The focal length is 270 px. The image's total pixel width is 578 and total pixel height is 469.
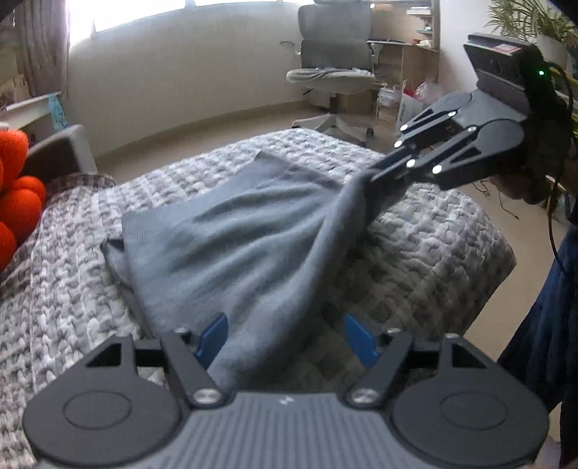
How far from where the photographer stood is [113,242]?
27.9 centimetres

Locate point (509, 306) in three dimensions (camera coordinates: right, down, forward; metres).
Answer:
(0.830, 0.196, 0.730)

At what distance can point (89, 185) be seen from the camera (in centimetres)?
57.2

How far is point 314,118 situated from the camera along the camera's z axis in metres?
1.702

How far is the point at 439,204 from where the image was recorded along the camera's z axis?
0.340m

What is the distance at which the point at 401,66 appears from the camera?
4.825ft

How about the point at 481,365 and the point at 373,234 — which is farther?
the point at 373,234

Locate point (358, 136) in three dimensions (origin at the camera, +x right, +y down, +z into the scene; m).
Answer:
(0.460, -0.740, 1.550)

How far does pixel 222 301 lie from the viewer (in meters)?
0.221

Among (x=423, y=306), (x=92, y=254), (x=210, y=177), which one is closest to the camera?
(x=423, y=306)

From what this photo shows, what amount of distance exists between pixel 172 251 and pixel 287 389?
0.175 m

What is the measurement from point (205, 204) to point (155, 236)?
8.1cm

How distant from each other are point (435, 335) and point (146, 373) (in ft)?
0.866

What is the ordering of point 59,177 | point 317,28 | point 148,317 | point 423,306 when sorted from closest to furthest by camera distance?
point 148,317
point 423,306
point 59,177
point 317,28

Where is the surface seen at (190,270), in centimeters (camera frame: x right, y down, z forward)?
(-9.1, 1.6, 24.7)

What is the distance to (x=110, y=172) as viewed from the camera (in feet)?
5.413

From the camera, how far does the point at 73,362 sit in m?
0.183

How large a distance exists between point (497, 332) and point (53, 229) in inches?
48.36

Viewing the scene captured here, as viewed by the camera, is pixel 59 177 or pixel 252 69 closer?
pixel 59 177

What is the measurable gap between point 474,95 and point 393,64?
199.2 centimetres

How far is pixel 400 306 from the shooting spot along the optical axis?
23.1cm

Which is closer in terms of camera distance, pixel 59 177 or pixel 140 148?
pixel 59 177

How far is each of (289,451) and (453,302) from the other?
0.898 ft
